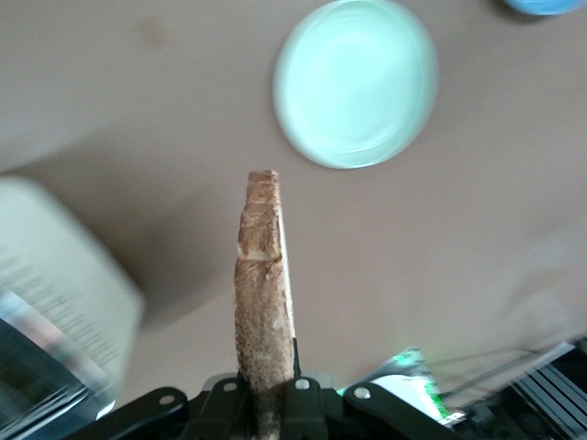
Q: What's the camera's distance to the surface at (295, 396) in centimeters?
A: The camera is 11.0 centimetres from the surface at (295, 396).
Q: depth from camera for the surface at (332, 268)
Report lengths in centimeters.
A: Somewhere near 56.1 centimetres.
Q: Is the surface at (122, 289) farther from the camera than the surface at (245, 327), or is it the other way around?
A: That's the surface at (122, 289).
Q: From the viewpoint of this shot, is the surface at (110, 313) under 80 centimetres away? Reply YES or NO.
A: YES.
